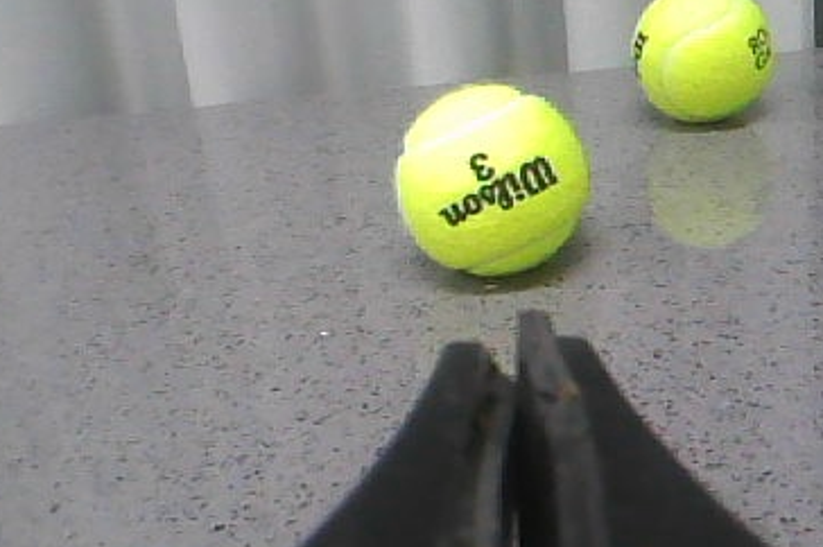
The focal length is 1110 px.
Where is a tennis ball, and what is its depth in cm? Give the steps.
Position in the image: (491, 177)
Opposite edges: (396, 179), (588, 179)
Size in pixels = 588 - 396 = 192 px
Real size ≈ 6.7 cm
Distance from the camera = focal length × real size / size in pixels = 1110 × 6.7 / 192 = 38.7 cm
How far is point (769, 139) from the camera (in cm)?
51.6
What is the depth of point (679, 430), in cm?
29.5
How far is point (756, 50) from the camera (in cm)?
52.3
